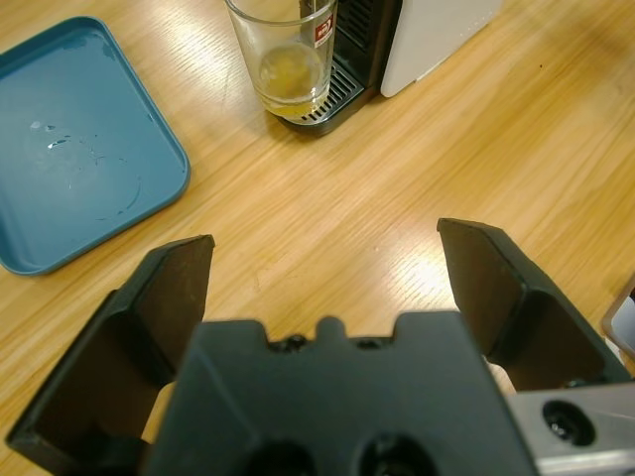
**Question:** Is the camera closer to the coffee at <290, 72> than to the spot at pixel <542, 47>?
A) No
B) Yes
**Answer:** B) Yes

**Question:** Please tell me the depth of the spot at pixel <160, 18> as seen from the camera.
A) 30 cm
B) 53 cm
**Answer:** A) 30 cm

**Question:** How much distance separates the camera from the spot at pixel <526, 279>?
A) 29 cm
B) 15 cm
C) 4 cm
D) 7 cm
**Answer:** D) 7 cm

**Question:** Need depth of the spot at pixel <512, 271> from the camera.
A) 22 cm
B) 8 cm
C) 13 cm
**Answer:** B) 8 cm

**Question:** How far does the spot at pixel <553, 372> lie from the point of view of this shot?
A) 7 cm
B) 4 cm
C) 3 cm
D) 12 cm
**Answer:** A) 7 cm

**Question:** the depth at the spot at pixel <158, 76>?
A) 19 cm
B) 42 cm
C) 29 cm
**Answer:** C) 29 cm

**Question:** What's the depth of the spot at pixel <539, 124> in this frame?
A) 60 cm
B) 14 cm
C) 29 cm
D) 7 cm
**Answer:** C) 29 cm

